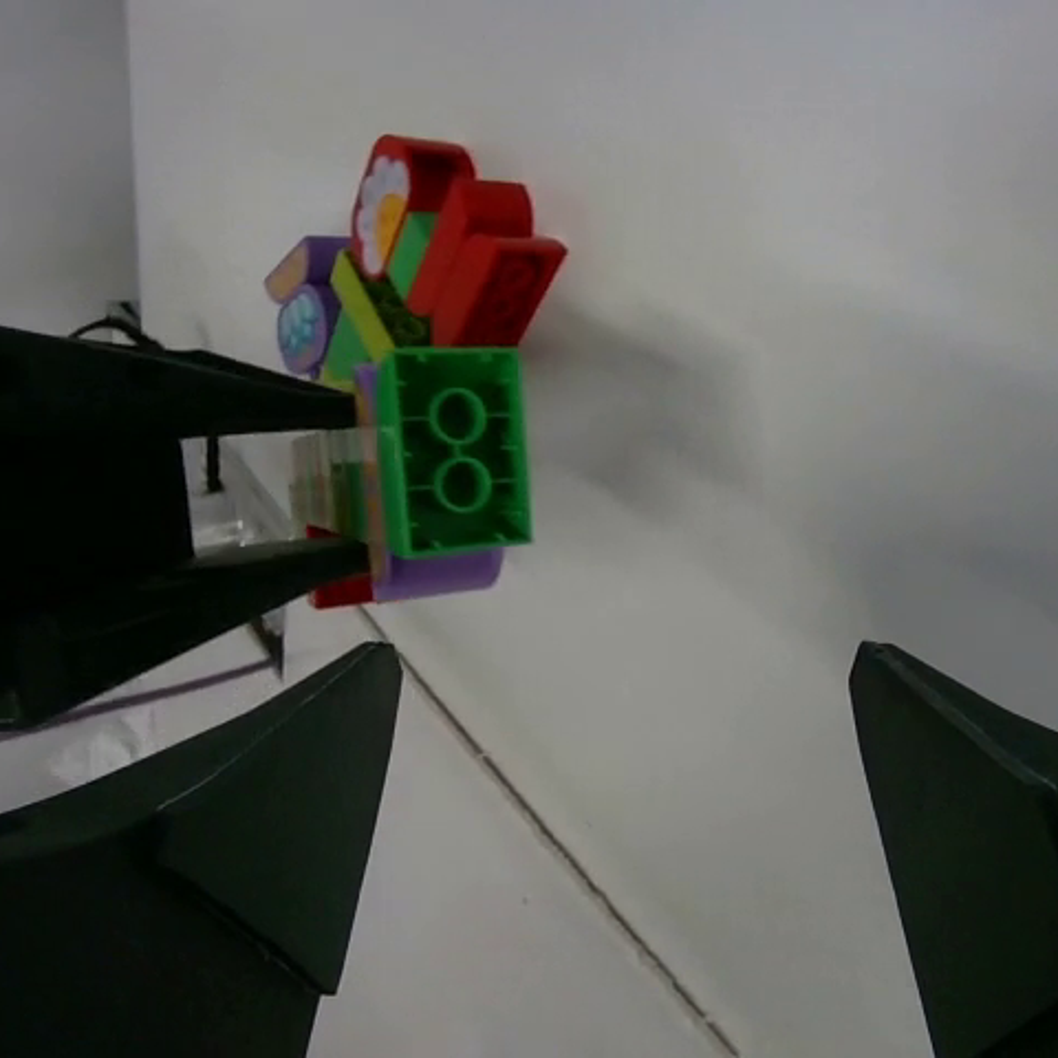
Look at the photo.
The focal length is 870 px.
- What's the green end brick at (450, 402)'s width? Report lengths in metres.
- The green end brick at (450, 402): about 0.033 metres.
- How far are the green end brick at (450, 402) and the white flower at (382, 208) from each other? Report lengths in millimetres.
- Roughly 200 millimetres in a straight line.
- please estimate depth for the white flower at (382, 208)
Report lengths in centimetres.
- Roughly 36.1 centimetres from the viewpoint.
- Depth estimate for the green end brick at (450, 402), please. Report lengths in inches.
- 8.0 inches, roughly.
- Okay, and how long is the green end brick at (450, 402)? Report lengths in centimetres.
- About 4.7 centimetres, I think.
